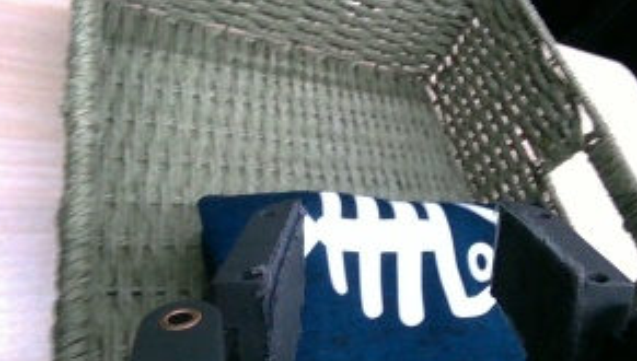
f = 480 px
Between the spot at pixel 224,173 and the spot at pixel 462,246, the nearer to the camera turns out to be the spot at pixel 462,246.
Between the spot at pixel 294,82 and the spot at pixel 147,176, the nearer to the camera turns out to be the spot at pixel 147,176.
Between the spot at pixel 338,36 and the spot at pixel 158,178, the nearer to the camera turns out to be the spot at pixel 158,178.
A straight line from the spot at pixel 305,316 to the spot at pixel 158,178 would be 12 cm long.
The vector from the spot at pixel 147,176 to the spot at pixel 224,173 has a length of 4 cm.
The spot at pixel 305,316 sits 19 cm from the camera.
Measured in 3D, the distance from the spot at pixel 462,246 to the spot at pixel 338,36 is 20 cm.
